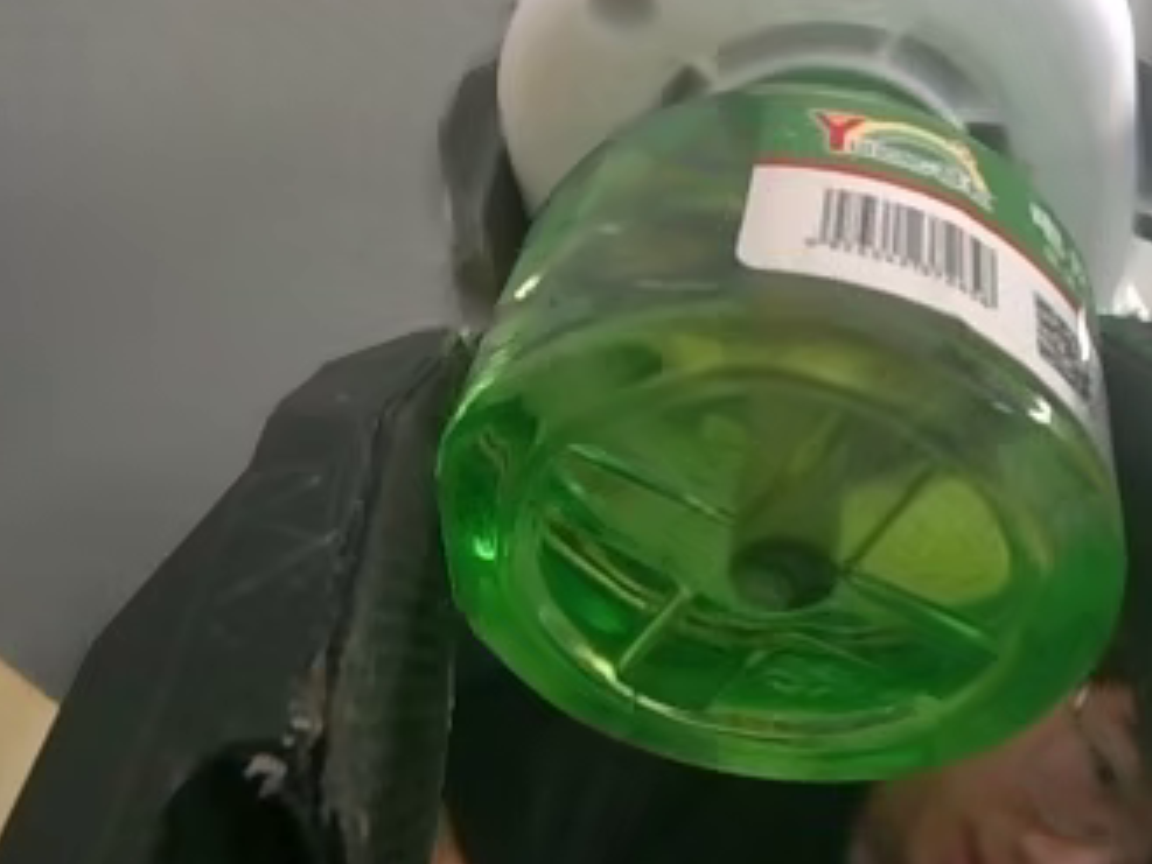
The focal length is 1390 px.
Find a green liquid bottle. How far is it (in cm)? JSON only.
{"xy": [775, 470], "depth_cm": 8.3}
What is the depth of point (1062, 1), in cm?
11.1
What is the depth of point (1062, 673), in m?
0.088
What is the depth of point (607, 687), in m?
0.094
